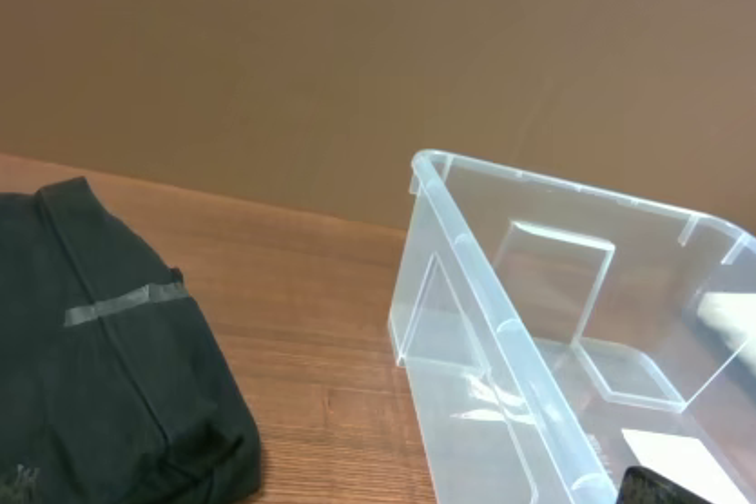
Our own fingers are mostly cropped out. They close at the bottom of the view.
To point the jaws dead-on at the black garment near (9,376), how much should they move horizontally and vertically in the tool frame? 15.4 cm left, then 8.8 cm down
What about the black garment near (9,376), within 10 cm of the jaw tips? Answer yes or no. No
